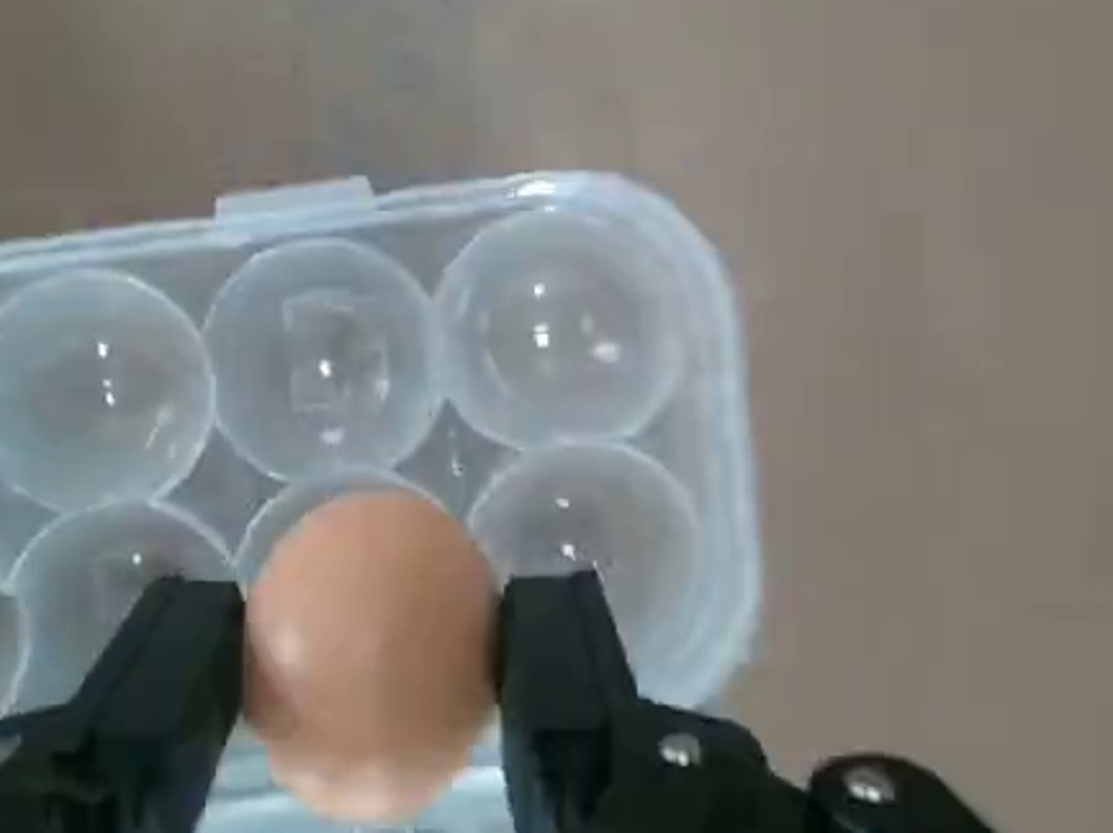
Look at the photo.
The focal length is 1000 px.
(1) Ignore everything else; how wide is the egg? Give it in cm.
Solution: 3.1
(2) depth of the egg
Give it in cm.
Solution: 12.6
